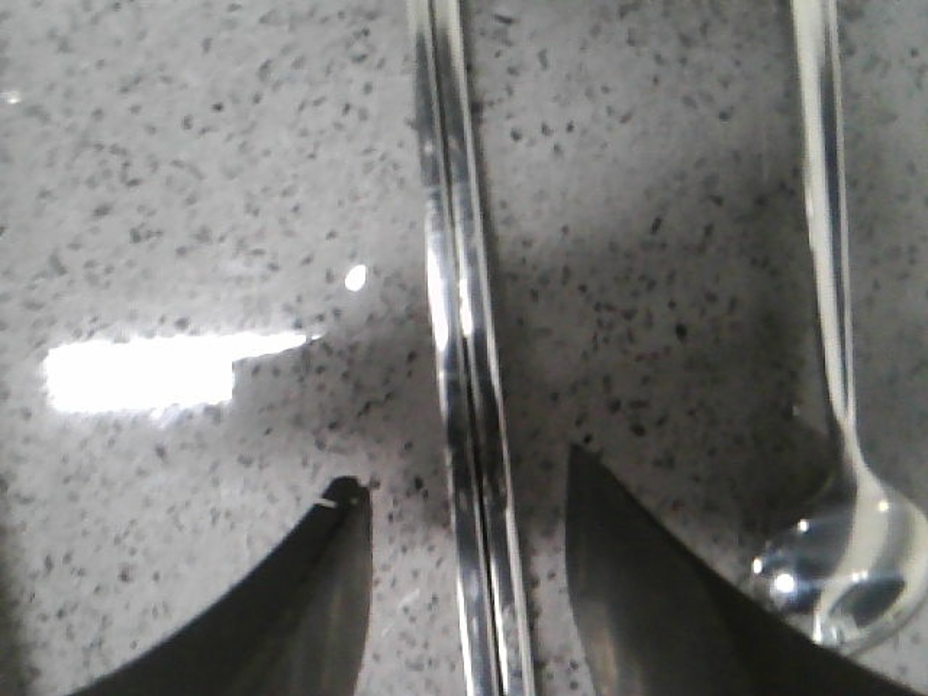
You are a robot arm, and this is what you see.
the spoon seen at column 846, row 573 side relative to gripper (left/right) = right
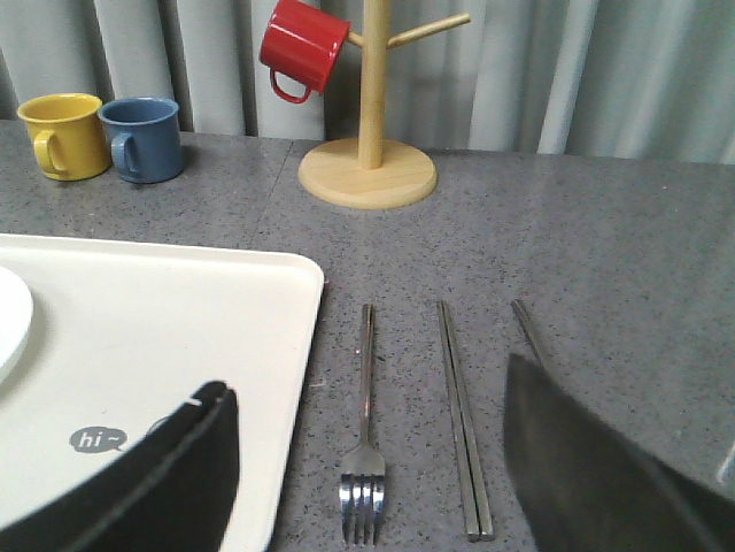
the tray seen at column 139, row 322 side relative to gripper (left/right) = left
